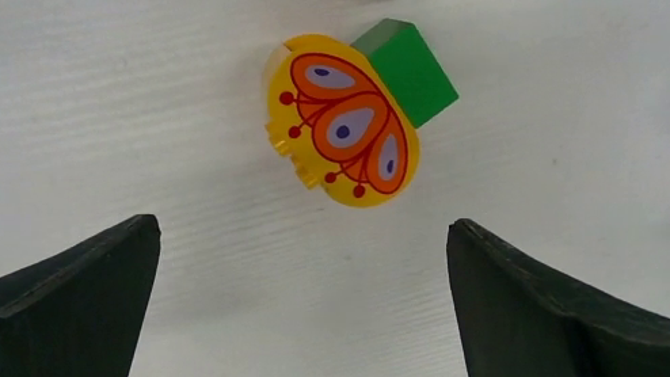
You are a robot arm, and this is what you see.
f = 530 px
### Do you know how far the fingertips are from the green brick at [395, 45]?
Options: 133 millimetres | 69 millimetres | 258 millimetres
69 millimetres

